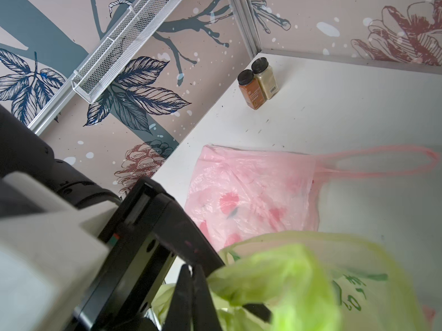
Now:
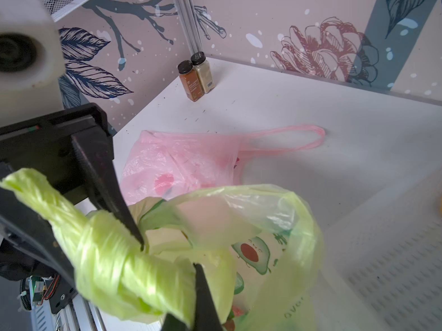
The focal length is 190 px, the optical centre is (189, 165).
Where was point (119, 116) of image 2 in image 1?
[179, 127]
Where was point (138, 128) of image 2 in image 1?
[198, 140]
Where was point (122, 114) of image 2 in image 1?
[182, 125]
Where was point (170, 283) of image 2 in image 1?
moved
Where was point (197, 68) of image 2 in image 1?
[258, 76]
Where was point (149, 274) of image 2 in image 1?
moved
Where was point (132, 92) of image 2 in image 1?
[190, 104]
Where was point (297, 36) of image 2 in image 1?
[393, 17]
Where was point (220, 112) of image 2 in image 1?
[286, 121]
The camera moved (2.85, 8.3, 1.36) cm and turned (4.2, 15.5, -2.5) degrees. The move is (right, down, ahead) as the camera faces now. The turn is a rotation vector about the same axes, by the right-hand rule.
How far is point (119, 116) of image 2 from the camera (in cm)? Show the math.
In image 1: (179, 127)
Lens distortion: small
With the camera's turn undone = (179, 127) rotated by (-4.2, -15.5, 2.5) degrees = (127, 138)
Parallax in y = 138 − 116 = 22 px
Pixels from centre = 138 − 165 = -27 px
Depth = (focal length × move down − pixels from centre × move ahead) / parallax = (190 × 8.3 − (-27) × 1.36) / 22 = (1577 − (-36.72)) / 22 = 1613.72 / 22 = 73.4 cm
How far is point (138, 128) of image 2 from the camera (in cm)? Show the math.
In image 1: (198, 140)
Lens distortion: small
With the camera's turn undone = (198, 140) rotated by (-4.2, -15.5, 2.5) degrees = (147, 153)
Parallax in y = 153 − 128 = 25 px
Pixels from centre = 153 − 165 = -12 px
Depth = (focal length × move down − pixels from centre × move ahead) / parallax = (190 × 8.3 − (-12) × 1.36) / 25 = (1577 − (-16.32)) / 25 = 1593.32 / 25 = 63.7 cm
